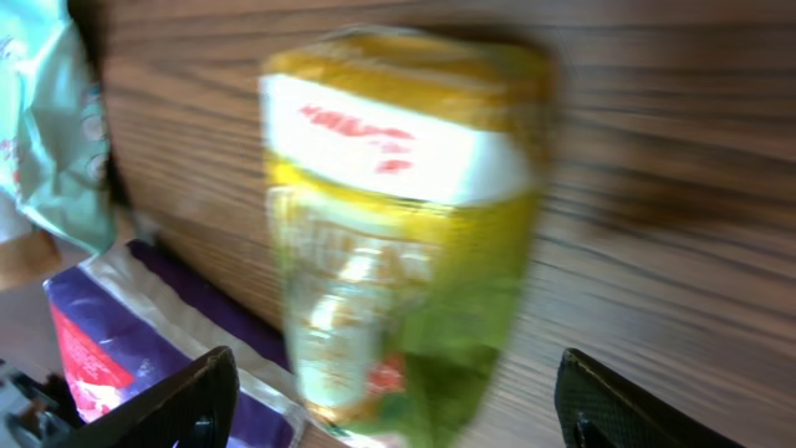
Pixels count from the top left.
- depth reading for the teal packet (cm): 17
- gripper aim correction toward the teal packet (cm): left 15, up 3
